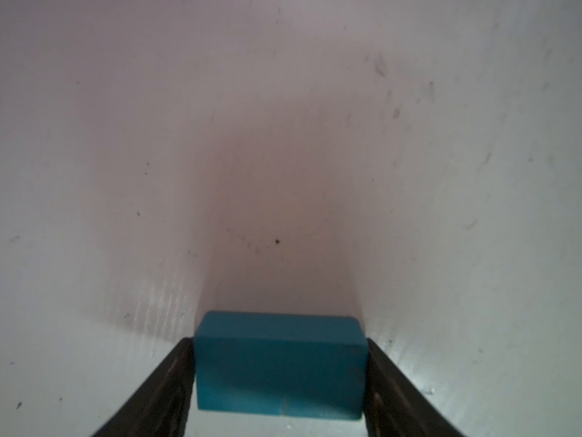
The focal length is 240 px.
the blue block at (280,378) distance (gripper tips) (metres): 0.013
